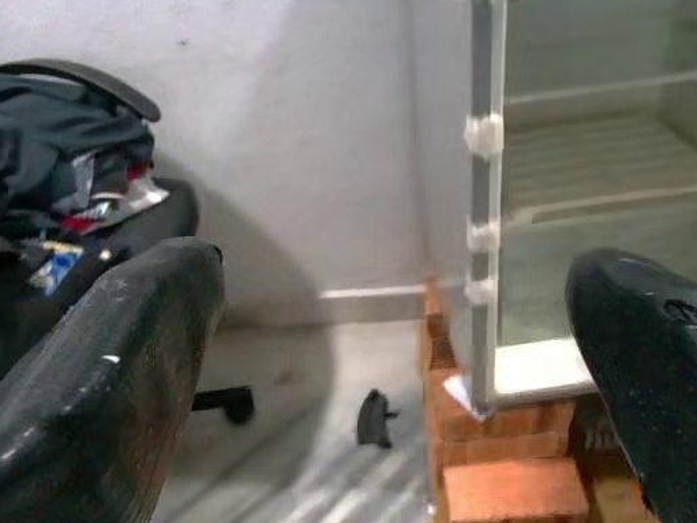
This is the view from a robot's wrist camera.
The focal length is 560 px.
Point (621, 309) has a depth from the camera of 8 cm.
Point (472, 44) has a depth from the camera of 49 cm.
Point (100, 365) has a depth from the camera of 6 cm.
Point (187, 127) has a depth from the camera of 101 cm.
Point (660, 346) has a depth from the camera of 7 cm.
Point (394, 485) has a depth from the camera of 94 cm.
